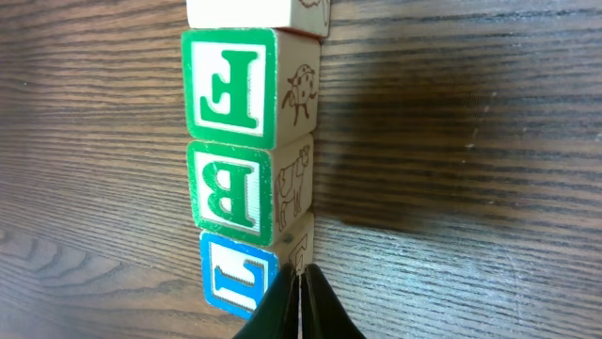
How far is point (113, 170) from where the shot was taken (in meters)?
0.159

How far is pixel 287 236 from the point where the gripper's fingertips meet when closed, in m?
0.014

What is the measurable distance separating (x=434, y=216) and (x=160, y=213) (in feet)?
0.413

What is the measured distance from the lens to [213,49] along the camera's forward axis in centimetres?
7.9

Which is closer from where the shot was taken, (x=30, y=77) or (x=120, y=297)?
(x=30, y=77)

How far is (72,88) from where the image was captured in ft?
0.503

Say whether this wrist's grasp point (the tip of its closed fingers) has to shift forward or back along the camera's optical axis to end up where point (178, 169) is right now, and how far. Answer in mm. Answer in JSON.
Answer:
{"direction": "forward", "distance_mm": 44}

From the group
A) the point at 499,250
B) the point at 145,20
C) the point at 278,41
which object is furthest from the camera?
the point at 145,20

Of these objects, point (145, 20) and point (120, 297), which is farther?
point (120, 297)

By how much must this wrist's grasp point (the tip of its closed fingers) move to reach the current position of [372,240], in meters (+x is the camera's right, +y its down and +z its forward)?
(0.027, -0.009, 0.015)

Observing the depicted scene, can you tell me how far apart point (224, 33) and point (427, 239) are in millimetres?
88

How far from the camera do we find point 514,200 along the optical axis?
8.7 cm

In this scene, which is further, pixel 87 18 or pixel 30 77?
pixel 30 77

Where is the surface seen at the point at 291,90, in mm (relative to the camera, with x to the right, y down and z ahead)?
(-2, -21, 82)

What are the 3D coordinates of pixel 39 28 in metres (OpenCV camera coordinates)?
(-0.130, -0.070, 0.151)

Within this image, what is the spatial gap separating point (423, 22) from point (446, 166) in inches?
1.65

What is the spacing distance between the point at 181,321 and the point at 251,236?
4.68 inches

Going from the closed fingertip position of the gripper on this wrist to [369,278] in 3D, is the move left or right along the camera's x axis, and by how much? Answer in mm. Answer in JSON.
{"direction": "right", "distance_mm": 27}

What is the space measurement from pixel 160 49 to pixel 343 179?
0.298 feet

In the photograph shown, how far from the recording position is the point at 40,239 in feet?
0.707

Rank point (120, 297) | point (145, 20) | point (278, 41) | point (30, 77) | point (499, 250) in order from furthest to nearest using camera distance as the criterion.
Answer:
point (120, 297) > point (30, 77) > point (145, 20) > point (499, 250) > point (278, 41)

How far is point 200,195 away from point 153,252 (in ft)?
0.304

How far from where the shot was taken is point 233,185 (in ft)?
0.291

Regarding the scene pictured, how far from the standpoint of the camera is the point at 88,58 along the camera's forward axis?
14.3 centimetres

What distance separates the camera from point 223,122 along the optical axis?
84mm

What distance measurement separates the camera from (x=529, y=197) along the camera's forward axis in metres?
0.085

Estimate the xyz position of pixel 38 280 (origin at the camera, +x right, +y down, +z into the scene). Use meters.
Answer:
(-0.204, 0.088, 0.237)
